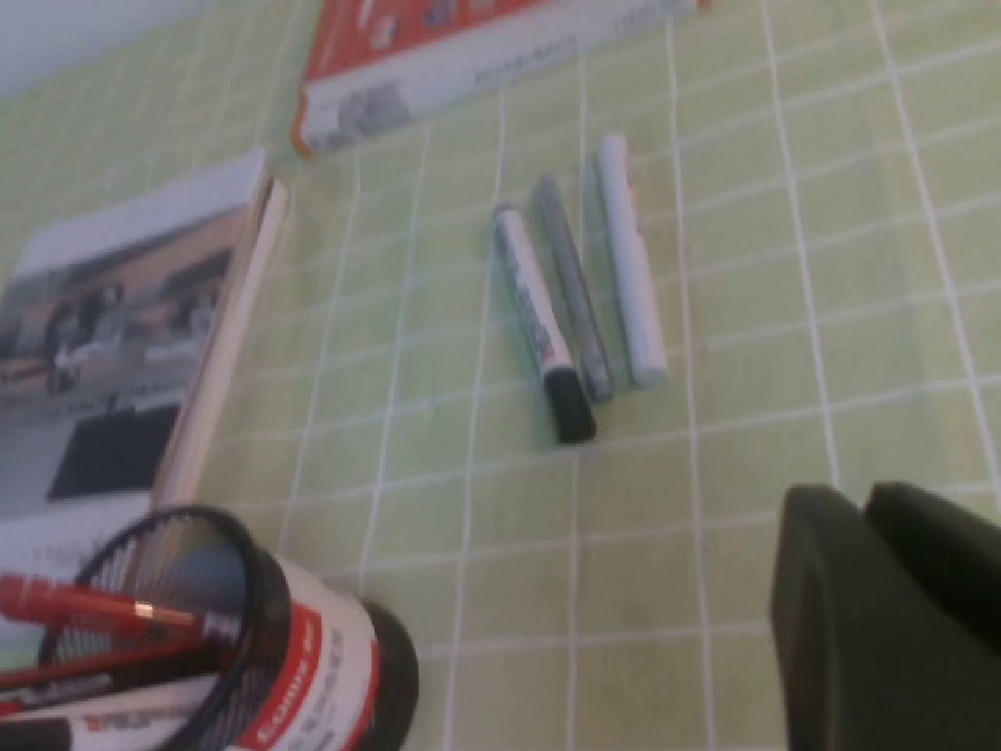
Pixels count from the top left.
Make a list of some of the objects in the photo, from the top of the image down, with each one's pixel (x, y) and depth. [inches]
1. book: [373, 68]; 22.1 in
2. book: [122, 327]; 21.0 in
3. white marker: [648, 359]; 14.7 in
4. gray pen: [595, 365]; 15.2 in
5. white marker: [576, 424]; 14.7 in
6. black mesh pen holder: [190, 559]; 13.5 in
7. red pen: [49, 603]; 12.1 in
8. white marker: [166, 697]; 11.6 in

